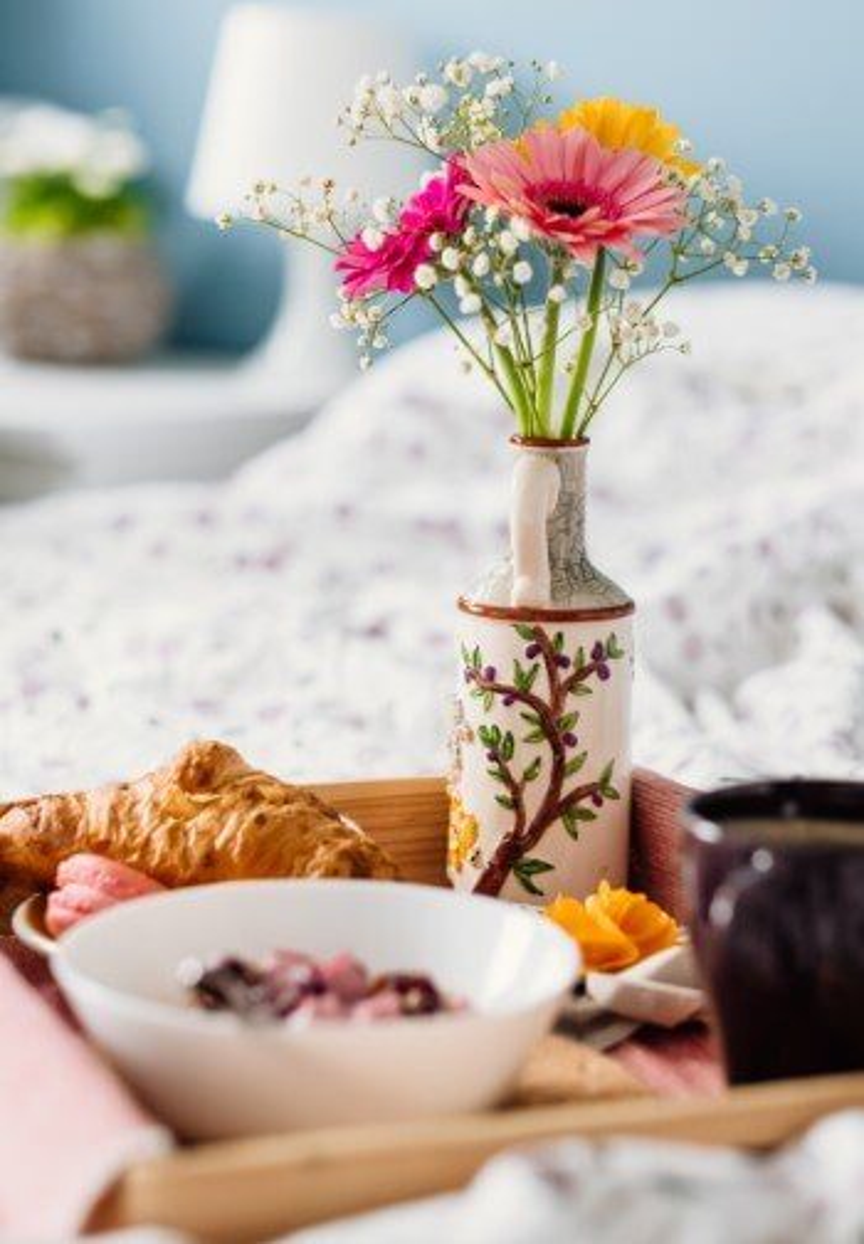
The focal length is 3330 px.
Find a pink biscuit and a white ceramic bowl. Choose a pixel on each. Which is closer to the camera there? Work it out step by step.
Pink biscuit: pixel (92, 889), depth ≈ 120.8 cm
White ceramic bowl: pixel (319, 1055), depth ≈ 101.2 cm
Comparison: 101.2 < 120.8
Closer to the camera: white ceramic bowl
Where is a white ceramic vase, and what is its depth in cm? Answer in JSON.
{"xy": [544, 704], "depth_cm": 130.3}
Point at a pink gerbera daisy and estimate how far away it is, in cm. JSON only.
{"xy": [576, 191], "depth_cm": 125.2}
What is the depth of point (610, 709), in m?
1.312
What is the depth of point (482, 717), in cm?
131.1
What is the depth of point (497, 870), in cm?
131.2
